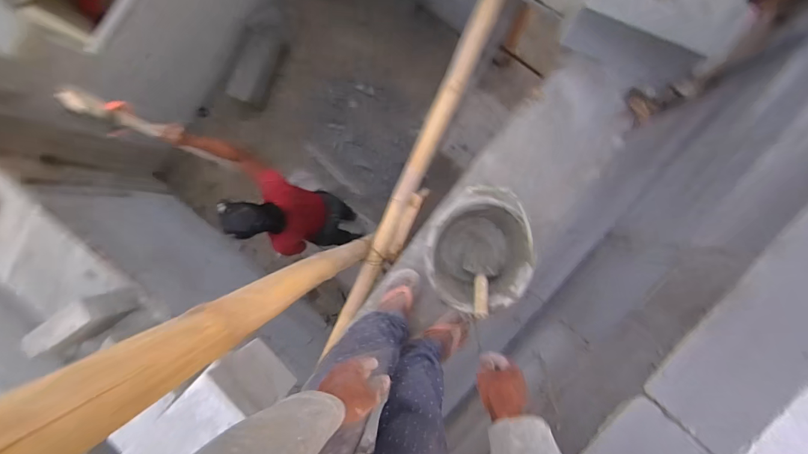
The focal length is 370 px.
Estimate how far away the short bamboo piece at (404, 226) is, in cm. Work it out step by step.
Endpoints: (421, 190), (388, 263)
Real size ≈ 27.2 cm
Apparent size = √((421 - 388)² + (263 - 190)²) = 80 px
Distance from the camera = focal length · real size / apparent size = 370 · 27.2 / 80 = 125.8 cm
